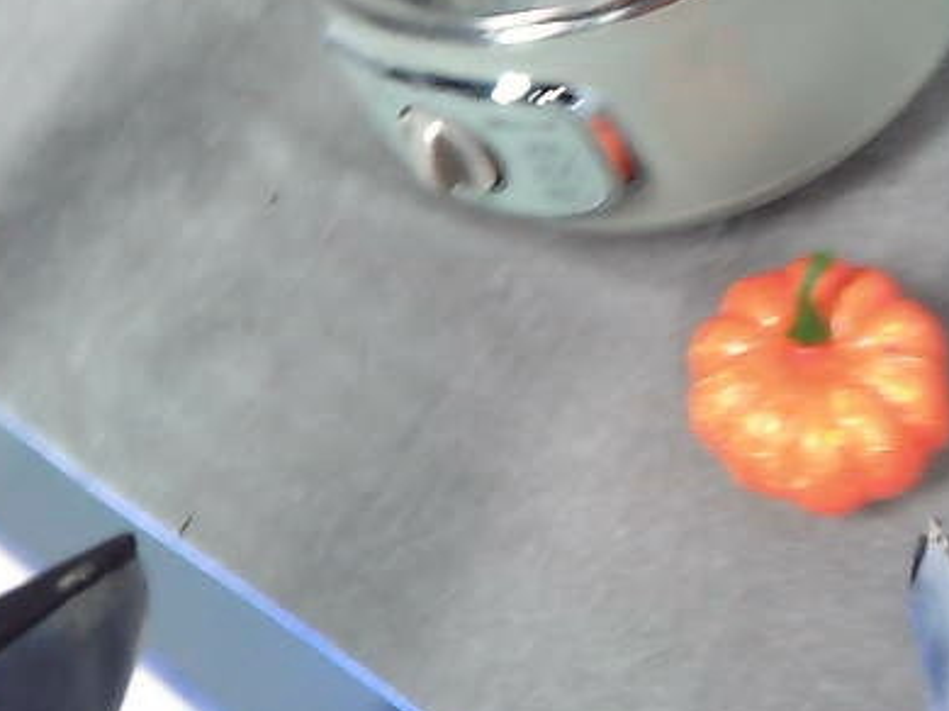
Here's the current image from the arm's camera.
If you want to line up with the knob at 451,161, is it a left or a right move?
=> Left
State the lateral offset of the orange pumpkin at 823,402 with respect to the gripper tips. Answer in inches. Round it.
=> Right 3in
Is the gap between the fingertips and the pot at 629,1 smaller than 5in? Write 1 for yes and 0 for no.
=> 0
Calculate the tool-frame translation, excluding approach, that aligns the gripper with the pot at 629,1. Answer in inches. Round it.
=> Right 1in, up 2in
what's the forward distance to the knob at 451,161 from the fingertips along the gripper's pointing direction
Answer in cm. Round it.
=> 25cm
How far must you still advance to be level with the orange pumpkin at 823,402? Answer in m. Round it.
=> 0.19m
